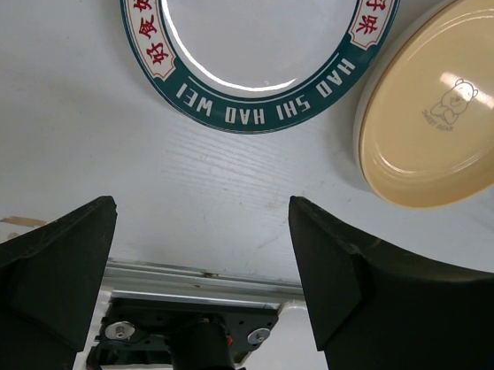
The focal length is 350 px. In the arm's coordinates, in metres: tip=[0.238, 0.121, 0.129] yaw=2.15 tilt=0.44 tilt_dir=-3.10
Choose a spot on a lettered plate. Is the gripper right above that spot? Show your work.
Lettered plate: at (250, 39)
Where the gripper would land: (166, 110)
Error right in the image ≈ 0.059 m
Error up in the image ≈ 0.049 m
Image right, in the arm's axes = (cos(yaw), sin(yaw)) = (cos(2.15), sin(2.15)) = (-0.547, 0.837)
Image up, in the arm's axes = (-sin(yaw), cos(yaw)) = (-0.837, -0.547)
Move = error right · image right + error up · image up = 0.059 · (-0.547, 0.837) + 0.049 · (-0.837, -0.547) = (-0.073, 0.023) m
Goal = tip + move = (0.238, 0.121) + (-0.073, 0.023) = (0.165, 0.144) m
Distance to move = √((-0.073)² + 0.023²) = 0.077 m
Lined up (within 0.02 m)? 0.077 ≥ 0.02, so no
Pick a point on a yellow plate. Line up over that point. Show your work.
Yellow plate: at (426, 139)
Where the gripper would land: (166, 110)
Error right in the image ≈ 0.240 m
Error up in the image ≈ -0.051 m
Image right, in the arm's axes = (cos(yaw), sin(yaw)) = (cos(2.15), sin(2.15)) = (-0.547, 0.837)
Image up, in the arm's axes = (-sin(yaw), cos(yaw)) = (-0.837, -0.547)
Move = error right · image right + error up · image up = 0.240 · (-0.547, 0.837) + (-0.051) · (-0.837, -0.547) = (-0.089, 0.229) m
Goal = tip + move = (0.238, 0.121) + (-0.089, 0.229) = (0.149, 0.350) m
Distance to move = √((-0.089)² + 0.229²) = 0.246 m
Lined up already (within 0.02 m)? 0.246 ≥ 0.02, so no
